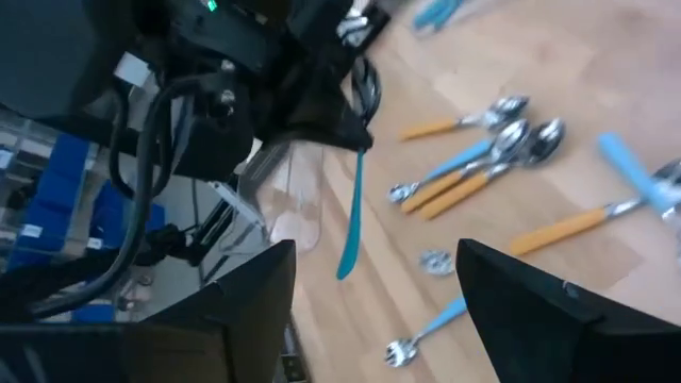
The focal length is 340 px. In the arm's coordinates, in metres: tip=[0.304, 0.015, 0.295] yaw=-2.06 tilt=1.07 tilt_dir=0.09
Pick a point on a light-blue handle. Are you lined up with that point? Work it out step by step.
Light-blue handle: pixel (620, 157)
Going straight down, the gripper lands at: (595, 321)
Error right in the picture ≈ 0.061 m
Error up in the picture ≈ 0.140 m
Picture right, in the arm's axes = (cos(yaw), sin(yaw)) = (cos(-2.06), sin(-2.06)) = (-0.470, -0.883)
Picture up, in the arm's axes = (-sin(yaw), cos(yaw)) = (0.883, -0.470)
Move = error right * picture right + error up * picture up = 0.061 * (-0.470, -0.883) + 0.140 * (0.883, -0.470) = (0.095, -0.120) m
New position = tip + move = (0.304, 0.015) + (0.095, -0.120) = (0.399, -0.105) m
Distance to move = sqrt(0.095^2 + (-0.120)^2) = 0.153 m
Lined up (within 0.02 m)? 0.153 >= 0.02, so no
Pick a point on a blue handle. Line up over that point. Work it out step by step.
Blue handle: pixel (454, 309)
Going straight down, the gripper lands at: (595, 321)
Error right in the picture ≈ -0.130 m
Error up in the picture ≈ 0.023 m
Picture right, in the arm's axes = (cos(yaw), sin(yaw)) = (cos(-2.06), sin(-2.06)) = (-0.470, -0.883)
Picture up, in the arm's axes = (-sin(yaw), cos(yaw)) = (0.883, -0.470)
Move = error right * picture right + error up * picture up = -0.130 * (-0.470, -0.883) + 0.023 * (0.883, -0.470) = (0.081, 0.104) m
New position = tip + move = (0.304, 0.015) + (0.081, 0.104) = (0.385, 0.119) m
Distance to move = sqrt(0.081^2 + 0.104^2) = 0.132 m
Already lined up (within 0.02 m)? 0.132 >= 0.02, so no
